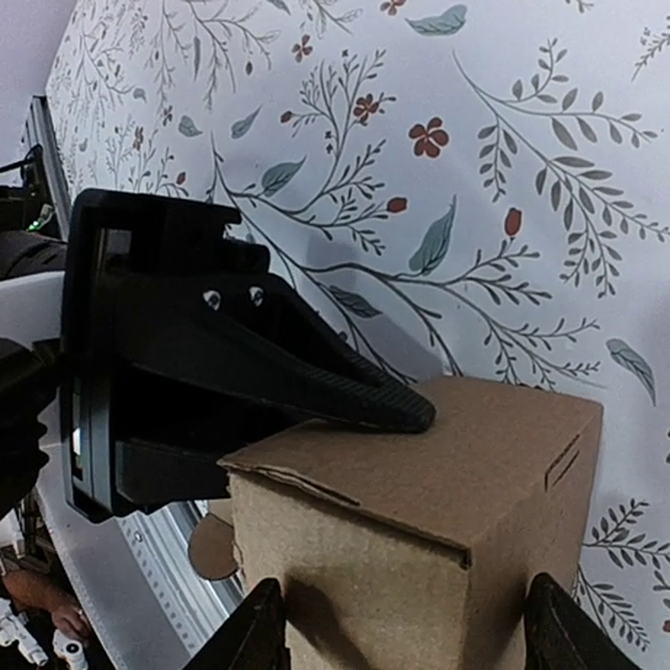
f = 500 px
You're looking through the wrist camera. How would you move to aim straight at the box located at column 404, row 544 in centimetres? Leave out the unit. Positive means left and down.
[0, -3]
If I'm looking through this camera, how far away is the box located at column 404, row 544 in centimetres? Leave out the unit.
7
